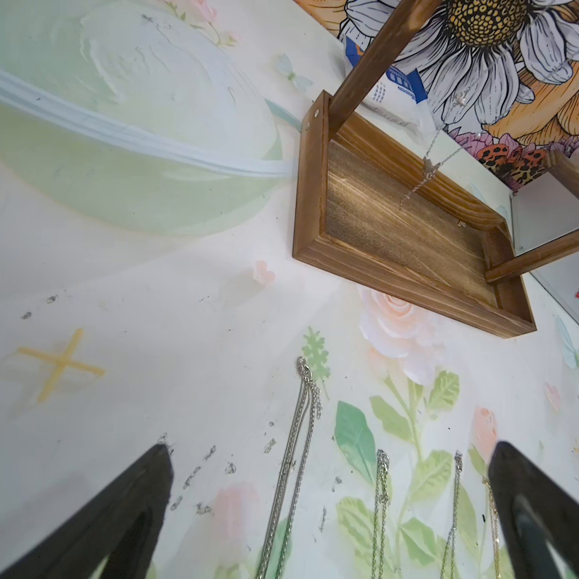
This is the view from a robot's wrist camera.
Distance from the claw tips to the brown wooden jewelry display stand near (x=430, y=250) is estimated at 30.4 centimetres.
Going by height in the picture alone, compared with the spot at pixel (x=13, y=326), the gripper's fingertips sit lower.
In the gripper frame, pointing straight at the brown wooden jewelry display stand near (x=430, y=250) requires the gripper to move down.
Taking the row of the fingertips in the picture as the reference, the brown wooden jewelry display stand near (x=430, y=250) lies above it.
